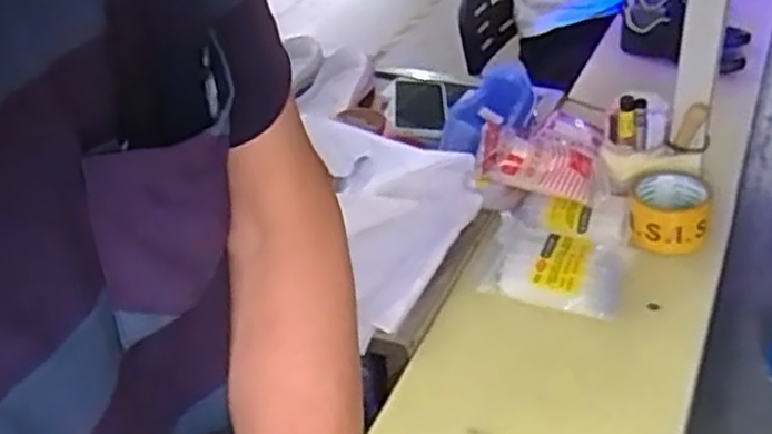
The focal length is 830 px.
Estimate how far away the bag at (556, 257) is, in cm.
93.3
